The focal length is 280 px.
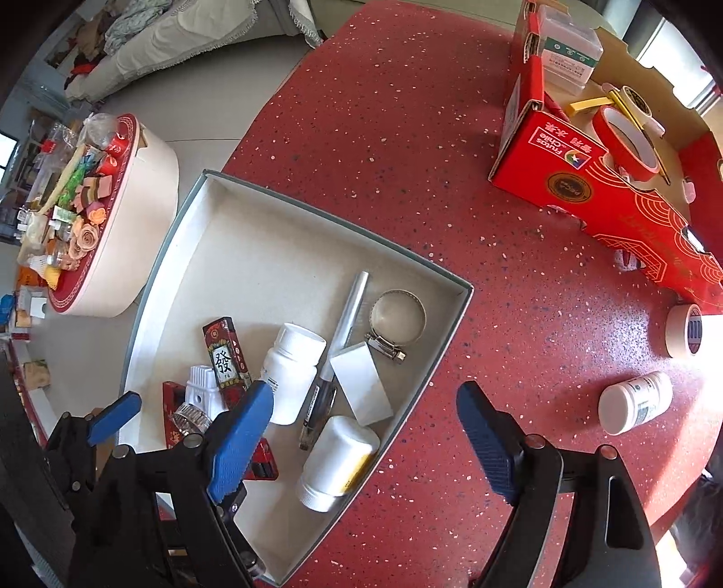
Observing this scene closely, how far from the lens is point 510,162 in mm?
141

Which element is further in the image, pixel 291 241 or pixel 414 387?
pixel 291 241

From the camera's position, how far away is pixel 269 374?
0.500ft

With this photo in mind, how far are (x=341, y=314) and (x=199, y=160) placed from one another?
3.706ft

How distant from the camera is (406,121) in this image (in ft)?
0.627

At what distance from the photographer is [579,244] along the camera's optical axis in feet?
0.550

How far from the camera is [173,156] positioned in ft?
2.489

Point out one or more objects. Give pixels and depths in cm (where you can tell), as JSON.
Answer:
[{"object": "white flat block", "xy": [362, 382], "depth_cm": 16.4}, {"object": "white bottle", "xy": [292, 373], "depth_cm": 15.3}, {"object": "tape roll", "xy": [685, 330]}, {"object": "silver pen", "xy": [348, 312], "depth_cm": 17.5}, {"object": "small white jar", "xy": [635, 400]}, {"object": "red cardboard box", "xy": [588, 181], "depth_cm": 11.4}]

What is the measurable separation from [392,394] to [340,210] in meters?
0.133

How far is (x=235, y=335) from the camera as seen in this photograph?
0.618 feet

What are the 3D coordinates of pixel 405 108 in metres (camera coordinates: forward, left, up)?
(0.192, -0.035, 0.173)

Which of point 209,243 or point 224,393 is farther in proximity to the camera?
point 209,243

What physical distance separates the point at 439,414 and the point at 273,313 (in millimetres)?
135

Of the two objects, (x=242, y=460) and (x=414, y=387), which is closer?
(x=242, y=460)

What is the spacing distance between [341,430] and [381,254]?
0.108 m

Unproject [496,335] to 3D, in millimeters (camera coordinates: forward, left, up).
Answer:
(174, -90, -17)

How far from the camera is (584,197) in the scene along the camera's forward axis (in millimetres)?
130

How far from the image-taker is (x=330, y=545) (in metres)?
0.180
